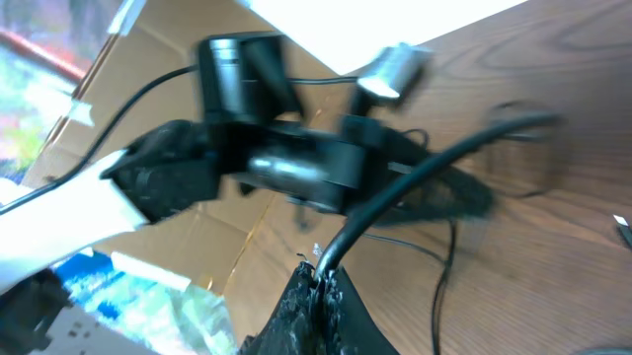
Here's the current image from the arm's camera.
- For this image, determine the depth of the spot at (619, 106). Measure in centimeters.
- around 30.5 centimeters
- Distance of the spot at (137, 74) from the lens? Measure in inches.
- around 33.8 inches
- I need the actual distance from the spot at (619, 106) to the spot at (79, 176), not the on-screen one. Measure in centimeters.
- around 48.1 centimeters
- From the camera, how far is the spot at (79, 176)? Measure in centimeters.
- around 24.2 centimeters
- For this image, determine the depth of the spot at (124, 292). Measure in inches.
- around 36.6 inches
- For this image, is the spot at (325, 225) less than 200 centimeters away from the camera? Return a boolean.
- true
